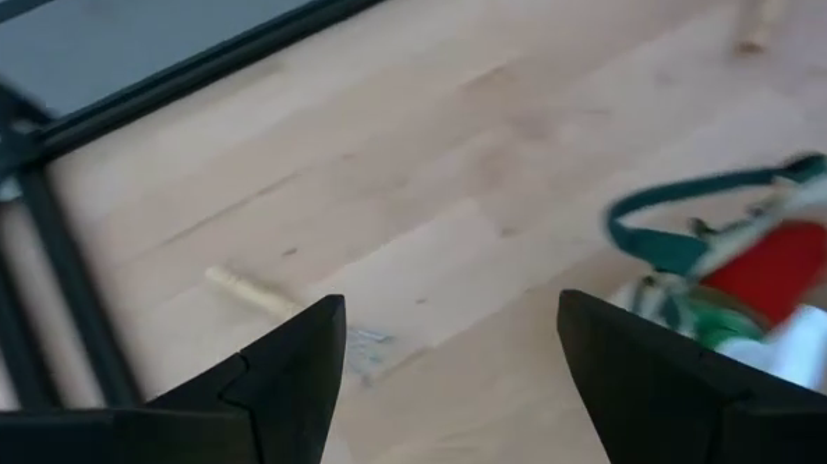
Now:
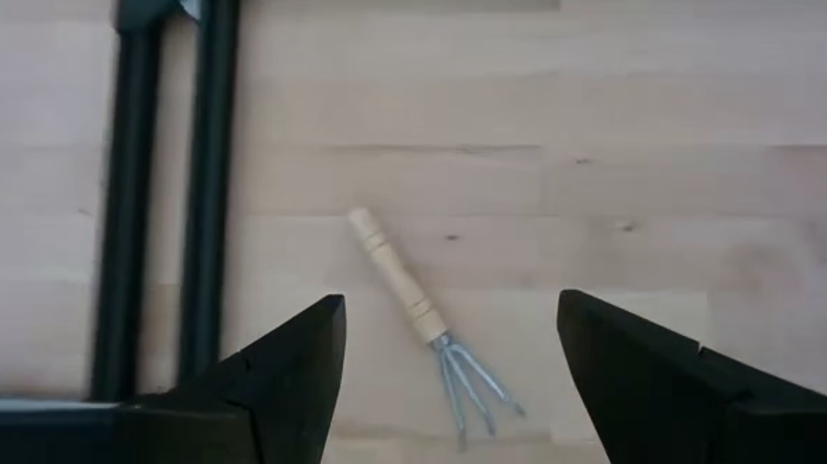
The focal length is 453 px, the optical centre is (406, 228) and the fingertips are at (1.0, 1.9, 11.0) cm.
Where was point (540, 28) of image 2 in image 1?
[278, 87]
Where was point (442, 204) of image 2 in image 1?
[270, 233]
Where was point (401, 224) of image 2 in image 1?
[247, 263]
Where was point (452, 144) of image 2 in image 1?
[254, 192]
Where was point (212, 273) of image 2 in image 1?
[121, 372]
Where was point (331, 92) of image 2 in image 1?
[152, 201]
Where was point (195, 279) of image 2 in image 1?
[109, 381]
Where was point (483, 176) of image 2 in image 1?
[288, 200]
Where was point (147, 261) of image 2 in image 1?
[60, 391]
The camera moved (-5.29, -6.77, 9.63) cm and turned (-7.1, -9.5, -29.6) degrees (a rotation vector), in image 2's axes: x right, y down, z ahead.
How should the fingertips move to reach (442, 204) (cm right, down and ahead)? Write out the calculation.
Same point in image 1: (270, 233)
Lens distortion: small
Corrected for the turn = (270, 233) rotated by (7.1, 9.5, 29.6) degrees = (373, 132)
Parallax in y = 132 - 204 = -72 px
Pixels from centre = 132 - 228 = -96 px
Depth = (focal length * move down - pixels from centre * move ahead) / parallax = (453 * (-6.77) - (-96) * 9.63) / (-72) = (-3066.81 - (-924.48)) / (-72) = -2142.33 / (-72) = 29.8 cm
Right of the camera = (x - centre x) * depth / focal length = (442 - 406) * 29.8 / 453 = 2.4 cm
Down from the camera = (y - centre y) * depth / focal length = (204 - 228) * 29.8 / 453 = -1.6 cm
Offset = (right, down, depth) - fingertips = (2.4, -1.6, 29.8) - (1.0, 1.9, 11.0) = (1.4, -3.5, 18.8) cm
If I closed now, would that point be between the fingertips? no
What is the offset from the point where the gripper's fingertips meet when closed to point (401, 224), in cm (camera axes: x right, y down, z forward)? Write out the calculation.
Same point in image 1: (247, 263)
Lens distortion: small
Corrected for the turn = (247, 263) rotated by (7.1, 9.5, 29.6) degrees = (341, 147)
Parallax in y = 147 - 224 = -77 px
Pixels from centre = 147 - 228 = -81 px
Depth = (focal length * move down - pixels from centre * move ahead) / parallax = (453 * (-6.77) - (-81) * 9.63) / (-77) = (-3066.81 - (-780.03)) / (-77) = -2286.78 / (-77) = 29.7 cm
Right of the camera = (x - centre x) * depth / focal length = (401 - 406) * 29.7 / 453 = -0.3 cm
Down from the camera = (y - centre y) * depth / focal length = (224 - 228) * 29.7 / 453 = -0.3 cm
Offset = (right, down, depth) - fingertips = (-0.3, -0.3, 29.7) - (1.0, 1.9, 11.0) = (-1.3, -2.2, 18.7) cm
If I closed now, would that point be between the fingertips? no
